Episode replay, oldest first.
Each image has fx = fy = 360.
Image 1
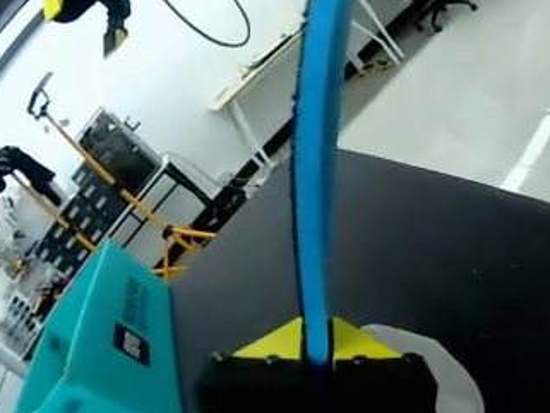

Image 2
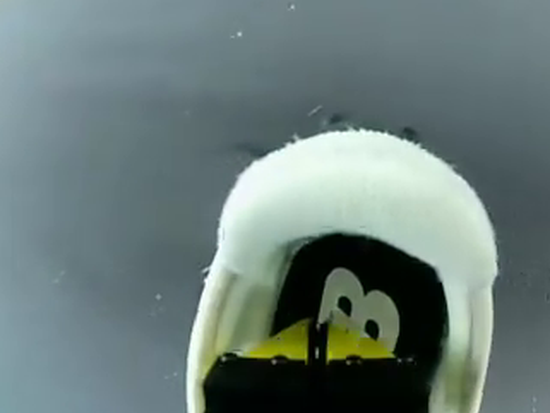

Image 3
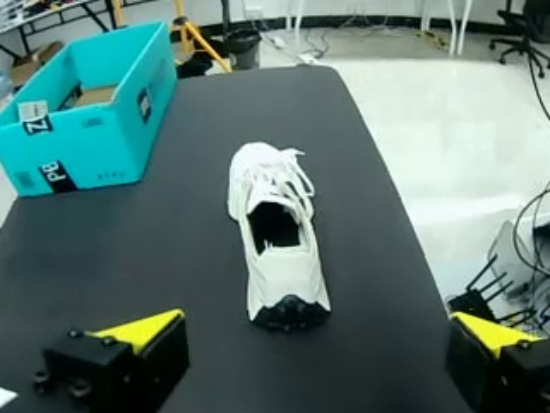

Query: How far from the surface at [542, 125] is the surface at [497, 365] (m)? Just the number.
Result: 2.61
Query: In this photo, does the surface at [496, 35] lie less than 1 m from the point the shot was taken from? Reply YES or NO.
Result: NO
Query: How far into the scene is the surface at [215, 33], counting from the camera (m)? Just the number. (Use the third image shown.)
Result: 3.08
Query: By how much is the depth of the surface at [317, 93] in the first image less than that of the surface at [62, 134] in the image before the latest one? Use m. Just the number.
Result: 0.13
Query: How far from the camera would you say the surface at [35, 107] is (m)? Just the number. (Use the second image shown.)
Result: 0.21
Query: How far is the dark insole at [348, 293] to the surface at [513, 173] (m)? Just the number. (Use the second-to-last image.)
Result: 0.10
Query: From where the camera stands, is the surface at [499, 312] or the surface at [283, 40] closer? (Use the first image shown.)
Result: surface at [499, 312]
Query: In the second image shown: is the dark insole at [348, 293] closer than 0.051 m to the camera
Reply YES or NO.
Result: NO
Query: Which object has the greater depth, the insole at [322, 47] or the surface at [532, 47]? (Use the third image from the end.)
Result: surface at [532, 47]
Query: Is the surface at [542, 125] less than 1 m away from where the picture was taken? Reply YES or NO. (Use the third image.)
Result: NO
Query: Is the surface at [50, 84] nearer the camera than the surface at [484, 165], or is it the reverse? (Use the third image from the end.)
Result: surface at [484, 165]
